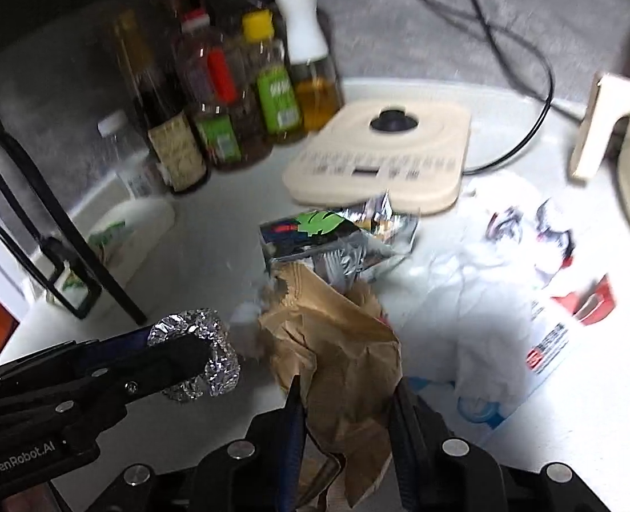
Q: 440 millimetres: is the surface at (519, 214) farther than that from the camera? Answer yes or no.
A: No
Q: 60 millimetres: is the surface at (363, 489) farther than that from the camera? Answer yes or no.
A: Yes
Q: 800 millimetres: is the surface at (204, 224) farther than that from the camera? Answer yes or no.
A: No
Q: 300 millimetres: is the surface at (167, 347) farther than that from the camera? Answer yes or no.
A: No
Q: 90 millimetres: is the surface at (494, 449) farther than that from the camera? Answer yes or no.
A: Yes
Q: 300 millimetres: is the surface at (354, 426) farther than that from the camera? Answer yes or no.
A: No
